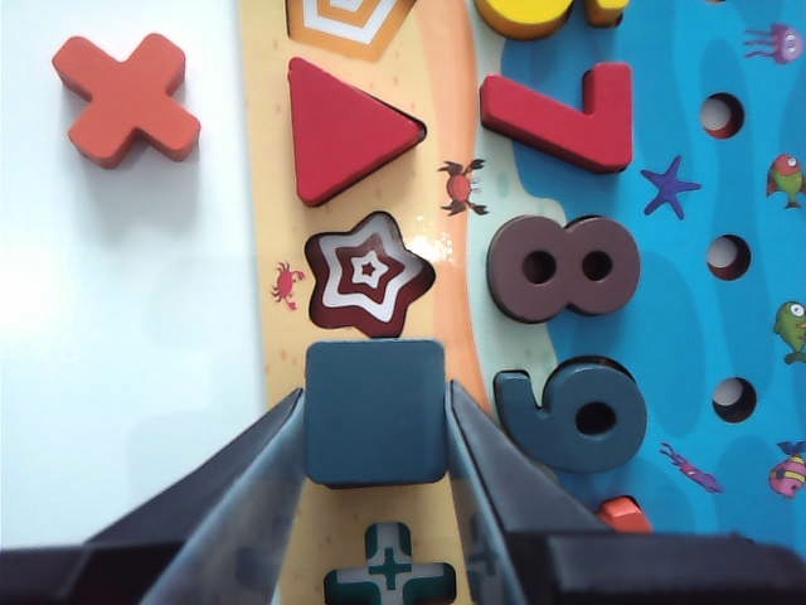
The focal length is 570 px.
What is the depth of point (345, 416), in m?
0.11
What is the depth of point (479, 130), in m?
0.15
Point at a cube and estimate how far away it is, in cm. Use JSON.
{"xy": [377, 411], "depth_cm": 11.4}
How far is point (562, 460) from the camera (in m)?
0.15
